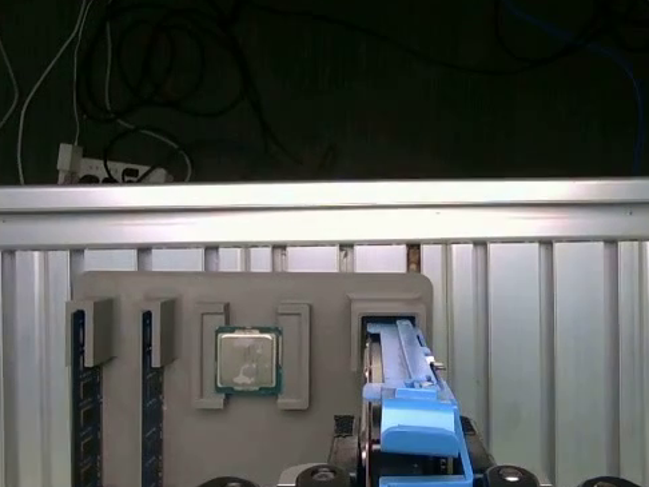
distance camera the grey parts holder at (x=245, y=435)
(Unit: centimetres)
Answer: approx. 30.4 centimetres
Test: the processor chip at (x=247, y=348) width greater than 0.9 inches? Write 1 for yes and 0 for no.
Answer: 1
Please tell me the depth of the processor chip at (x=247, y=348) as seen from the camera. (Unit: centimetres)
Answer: approx. 29.2 centimetres
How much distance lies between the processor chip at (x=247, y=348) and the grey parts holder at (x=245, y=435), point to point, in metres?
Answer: approx. 0.055 metres
